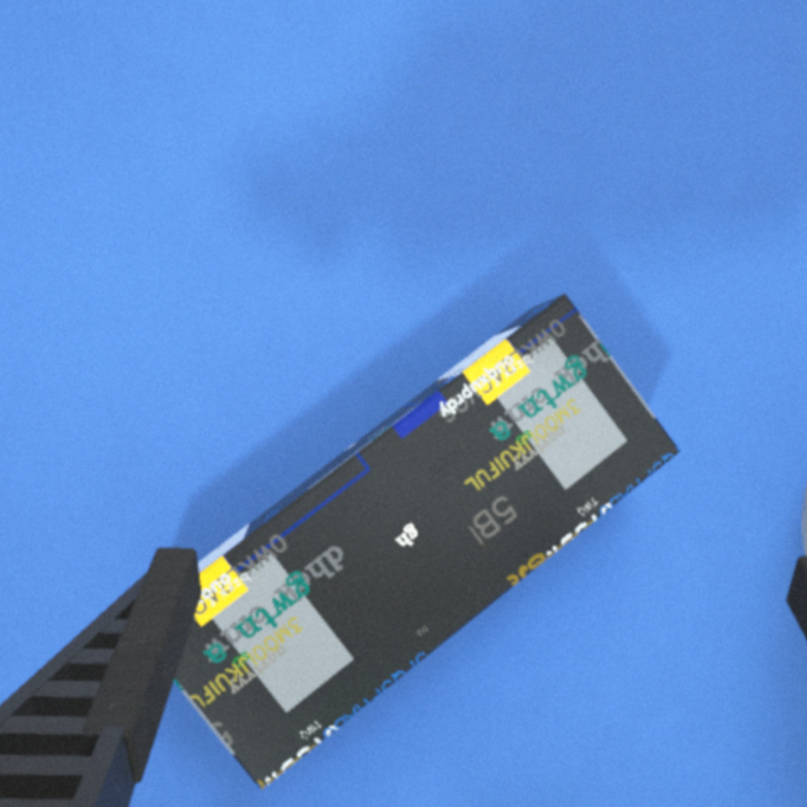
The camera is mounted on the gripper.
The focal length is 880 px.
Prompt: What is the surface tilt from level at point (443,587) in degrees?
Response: 0

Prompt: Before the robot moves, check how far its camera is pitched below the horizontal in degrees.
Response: 83

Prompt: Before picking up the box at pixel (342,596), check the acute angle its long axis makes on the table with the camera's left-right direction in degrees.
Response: 37

